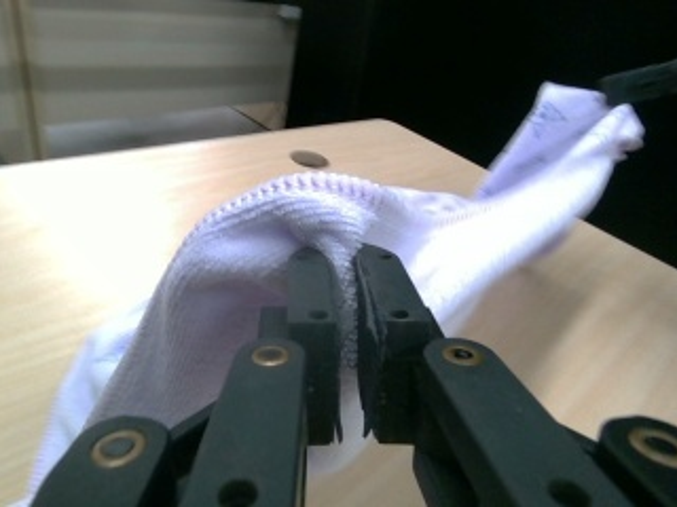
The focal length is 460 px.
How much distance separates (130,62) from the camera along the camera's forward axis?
1426 millimetres

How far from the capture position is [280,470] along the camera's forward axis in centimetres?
5.0

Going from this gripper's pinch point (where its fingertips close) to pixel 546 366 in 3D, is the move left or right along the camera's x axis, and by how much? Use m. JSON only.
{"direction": "right", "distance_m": 0.164}

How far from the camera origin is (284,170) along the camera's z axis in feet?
1.765

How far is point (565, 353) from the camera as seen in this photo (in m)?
0.395

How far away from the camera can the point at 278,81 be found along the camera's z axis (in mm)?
1938

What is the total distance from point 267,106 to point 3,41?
1.112 metres

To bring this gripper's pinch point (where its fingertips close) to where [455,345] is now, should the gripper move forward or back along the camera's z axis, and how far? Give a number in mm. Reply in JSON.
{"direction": "back", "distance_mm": 39}

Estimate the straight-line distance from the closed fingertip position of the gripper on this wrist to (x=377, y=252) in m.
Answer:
0.013

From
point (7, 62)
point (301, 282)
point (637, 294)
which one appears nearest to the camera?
point (301, 282)

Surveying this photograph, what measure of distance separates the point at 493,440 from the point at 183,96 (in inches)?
70.59

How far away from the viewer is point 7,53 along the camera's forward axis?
1151 millimetres

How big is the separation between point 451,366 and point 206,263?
0.069m

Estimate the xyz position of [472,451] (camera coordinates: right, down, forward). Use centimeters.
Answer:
(1.6, 2.3, 5.6)

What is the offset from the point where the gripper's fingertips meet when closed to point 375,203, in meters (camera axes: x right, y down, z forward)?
(0.012, -0.023, 0.031)

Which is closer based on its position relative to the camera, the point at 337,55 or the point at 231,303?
the point at 231,303

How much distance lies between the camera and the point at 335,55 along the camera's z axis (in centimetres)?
139.1

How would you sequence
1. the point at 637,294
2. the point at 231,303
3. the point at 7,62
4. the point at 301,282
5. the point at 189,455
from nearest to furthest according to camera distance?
the point at 189,455 → the point at 301,282 → the point at 231,303 → the point at 637,294 → the point at 7,62

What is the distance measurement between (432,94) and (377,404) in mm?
1279

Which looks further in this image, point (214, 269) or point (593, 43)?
point (593, 43)

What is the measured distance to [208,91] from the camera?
1.708 m

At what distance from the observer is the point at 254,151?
0.557m

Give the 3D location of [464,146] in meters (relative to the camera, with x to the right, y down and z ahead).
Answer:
(0.324, -0.279, 1.231)

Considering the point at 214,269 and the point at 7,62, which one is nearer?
the point at 214,269

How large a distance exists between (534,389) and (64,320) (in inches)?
13.15

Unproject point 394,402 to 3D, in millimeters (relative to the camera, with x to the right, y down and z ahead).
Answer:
(9, 26, 81)

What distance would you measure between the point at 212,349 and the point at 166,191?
0.356 metres
